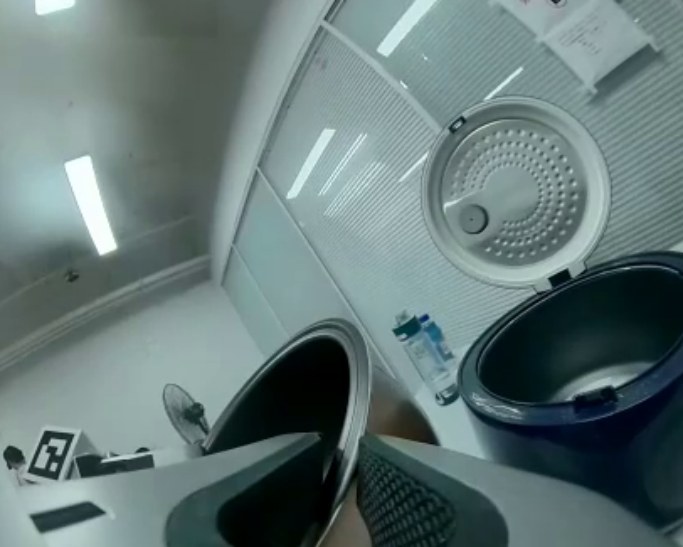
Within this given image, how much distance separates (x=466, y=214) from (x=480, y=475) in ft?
1.233

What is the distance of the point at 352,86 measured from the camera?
114.4cm

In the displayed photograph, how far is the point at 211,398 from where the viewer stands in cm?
277.5

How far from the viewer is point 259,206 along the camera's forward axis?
6.753ft

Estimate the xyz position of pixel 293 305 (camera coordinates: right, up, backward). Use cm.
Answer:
(-43.3, -28.3, -224.0)

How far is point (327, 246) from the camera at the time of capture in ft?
5.500

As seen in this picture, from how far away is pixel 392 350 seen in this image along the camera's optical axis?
5.196 feet

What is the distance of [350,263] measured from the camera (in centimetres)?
158.7

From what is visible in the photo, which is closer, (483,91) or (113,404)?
(483,91)

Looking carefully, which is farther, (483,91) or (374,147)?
(374,147)

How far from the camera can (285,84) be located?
1.386 m

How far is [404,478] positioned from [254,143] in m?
2.120

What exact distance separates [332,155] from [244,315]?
99.53 inches

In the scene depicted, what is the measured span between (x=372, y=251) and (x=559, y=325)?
117.1 cm

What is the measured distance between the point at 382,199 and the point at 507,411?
1220 millimetres

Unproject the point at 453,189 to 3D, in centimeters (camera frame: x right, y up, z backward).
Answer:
(17.4, 13.5, -37.7)

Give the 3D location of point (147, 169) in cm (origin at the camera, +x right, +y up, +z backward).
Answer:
(-203.9, 117.0, -225.6)

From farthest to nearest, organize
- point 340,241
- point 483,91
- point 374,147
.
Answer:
1. point 340,241
2. point 374,147
3. point 483,91

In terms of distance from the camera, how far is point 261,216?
208.2cm

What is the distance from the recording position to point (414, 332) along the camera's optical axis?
586 mm

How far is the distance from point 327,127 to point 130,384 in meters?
3.551

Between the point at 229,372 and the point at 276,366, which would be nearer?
the point at 276,366

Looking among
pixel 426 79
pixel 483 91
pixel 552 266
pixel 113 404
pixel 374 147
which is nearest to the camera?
pixel 552 266
